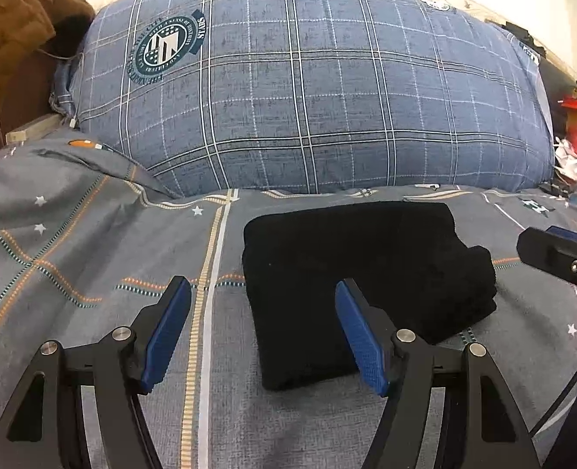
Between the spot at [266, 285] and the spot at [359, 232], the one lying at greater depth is the spot at [359, 232].
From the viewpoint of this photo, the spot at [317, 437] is 13 cm away.
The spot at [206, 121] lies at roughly 40 cm from the camera.
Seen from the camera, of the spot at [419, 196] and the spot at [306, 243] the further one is the spot at [419, 196].
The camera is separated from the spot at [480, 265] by 17 cm.
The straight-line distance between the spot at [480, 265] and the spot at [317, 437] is 17 cm.
